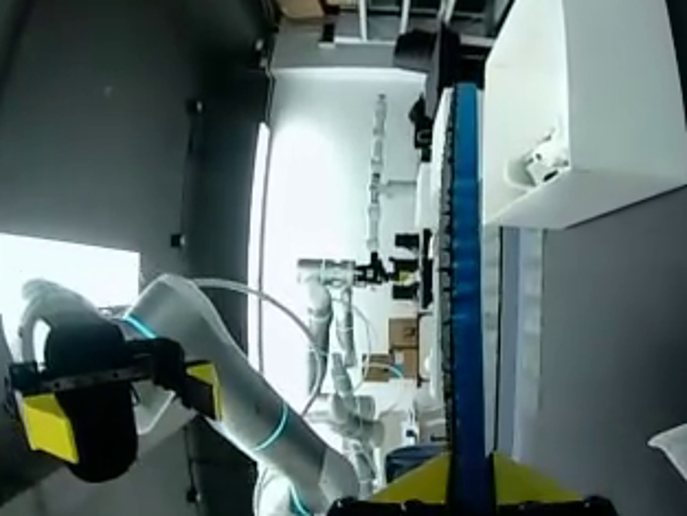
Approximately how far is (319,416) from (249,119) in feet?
13.344

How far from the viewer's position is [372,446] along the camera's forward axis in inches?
69.64

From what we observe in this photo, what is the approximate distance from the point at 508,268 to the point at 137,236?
3695 millimetres

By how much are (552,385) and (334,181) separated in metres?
4.155

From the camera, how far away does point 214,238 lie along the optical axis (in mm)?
4847

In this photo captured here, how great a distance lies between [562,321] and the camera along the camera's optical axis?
2.320 feet

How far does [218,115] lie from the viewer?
4886 millimetres

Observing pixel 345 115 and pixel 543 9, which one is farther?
pixel 345 115

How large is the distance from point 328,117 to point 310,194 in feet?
2.753

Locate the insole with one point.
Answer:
(468, 297)

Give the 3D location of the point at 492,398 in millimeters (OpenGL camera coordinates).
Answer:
(415, -404, -1223)

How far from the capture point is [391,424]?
447.8 centimetres

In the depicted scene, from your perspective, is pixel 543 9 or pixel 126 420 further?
pixel 543 9

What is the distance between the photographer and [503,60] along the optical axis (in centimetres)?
69.8

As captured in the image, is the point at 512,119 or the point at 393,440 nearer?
the point at 512,119

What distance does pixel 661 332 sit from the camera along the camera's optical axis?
404mm

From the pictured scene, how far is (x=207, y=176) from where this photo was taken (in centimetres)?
487.1

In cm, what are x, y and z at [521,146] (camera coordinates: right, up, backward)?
(29.6, 19.7, -73.1)
